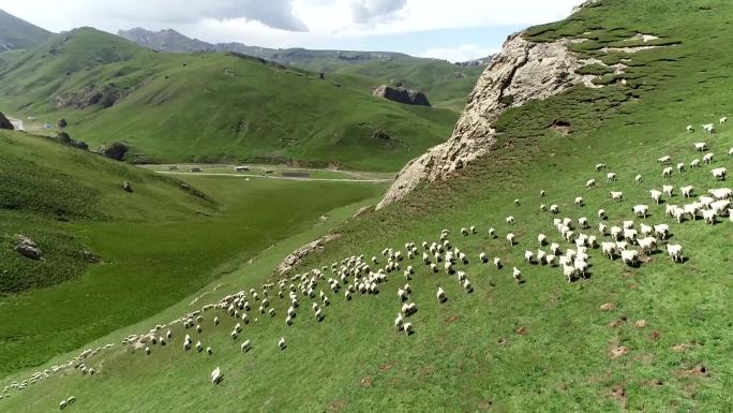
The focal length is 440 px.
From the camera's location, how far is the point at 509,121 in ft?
203

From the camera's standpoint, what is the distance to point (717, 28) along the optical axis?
229 ft

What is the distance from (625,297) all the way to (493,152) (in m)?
38.0

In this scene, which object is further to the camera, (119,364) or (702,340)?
(119,364)

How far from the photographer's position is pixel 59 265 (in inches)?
3061

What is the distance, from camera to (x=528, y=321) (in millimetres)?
23859

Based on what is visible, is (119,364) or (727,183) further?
(119,364)

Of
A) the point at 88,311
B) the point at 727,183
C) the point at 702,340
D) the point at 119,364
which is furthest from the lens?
the point at 88,311

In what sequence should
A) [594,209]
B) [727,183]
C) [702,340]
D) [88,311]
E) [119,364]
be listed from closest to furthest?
1. [702,340]
2. [727,183]
3. [594,209]
4. [119,364]
5. [88,311]

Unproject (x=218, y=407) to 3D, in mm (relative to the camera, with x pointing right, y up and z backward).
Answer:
(-10056, -13578, -29688)

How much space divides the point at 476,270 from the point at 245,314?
2371 cm

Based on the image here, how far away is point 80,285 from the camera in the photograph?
74812 mm

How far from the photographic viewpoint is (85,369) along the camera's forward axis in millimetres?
45562

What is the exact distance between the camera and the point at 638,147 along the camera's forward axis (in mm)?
45875

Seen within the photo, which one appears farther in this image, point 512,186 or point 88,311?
point 88,311

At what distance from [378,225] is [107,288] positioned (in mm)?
51188

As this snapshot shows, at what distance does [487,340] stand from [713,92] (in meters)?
48.3

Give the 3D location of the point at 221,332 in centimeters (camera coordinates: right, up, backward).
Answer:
(-1437, -1241, -4338)

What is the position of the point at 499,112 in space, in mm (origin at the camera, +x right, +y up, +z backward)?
(19774, 13976, -64938)

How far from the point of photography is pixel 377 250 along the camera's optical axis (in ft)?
157

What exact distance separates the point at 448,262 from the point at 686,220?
51.6ft

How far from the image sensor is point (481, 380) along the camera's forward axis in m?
21.3

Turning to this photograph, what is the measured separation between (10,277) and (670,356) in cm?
8729
